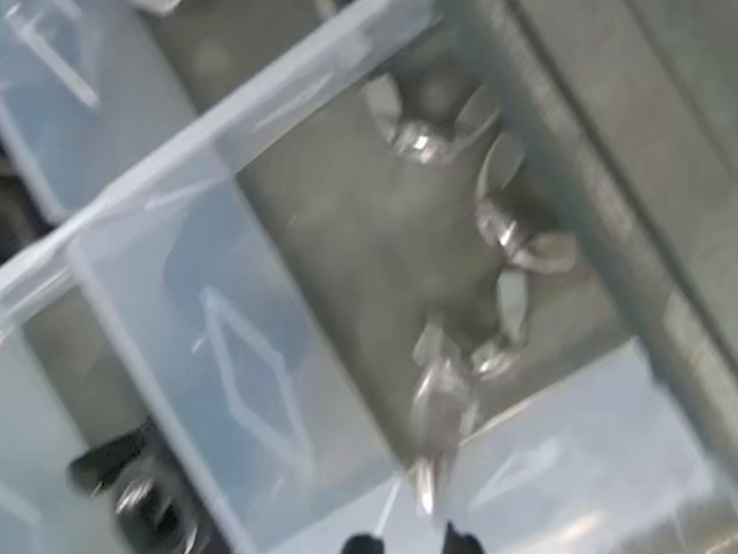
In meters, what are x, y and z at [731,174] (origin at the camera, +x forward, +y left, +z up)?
(0.149, -0.071, 0.019)

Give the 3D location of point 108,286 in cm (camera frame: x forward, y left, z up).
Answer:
(12.4, 4.1, -0.1)

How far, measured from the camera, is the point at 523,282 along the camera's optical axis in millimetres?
163

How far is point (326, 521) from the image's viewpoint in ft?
0.485

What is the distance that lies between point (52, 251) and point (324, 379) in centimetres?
6.4

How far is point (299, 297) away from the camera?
171mm

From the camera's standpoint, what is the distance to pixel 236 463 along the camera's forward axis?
0.134m

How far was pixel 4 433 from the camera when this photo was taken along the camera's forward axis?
0.573ft

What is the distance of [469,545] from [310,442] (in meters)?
0.062

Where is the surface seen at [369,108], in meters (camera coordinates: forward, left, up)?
(0.160, 0.000, 0.034)

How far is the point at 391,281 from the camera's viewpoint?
0.169 metres

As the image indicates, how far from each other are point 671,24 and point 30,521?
0.527 ft

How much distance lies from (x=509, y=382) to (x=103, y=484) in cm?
9.1

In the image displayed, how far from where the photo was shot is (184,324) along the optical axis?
0.137 m

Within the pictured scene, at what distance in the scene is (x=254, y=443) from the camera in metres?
0.140

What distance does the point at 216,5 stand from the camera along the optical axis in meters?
0.160

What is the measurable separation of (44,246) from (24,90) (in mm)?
25
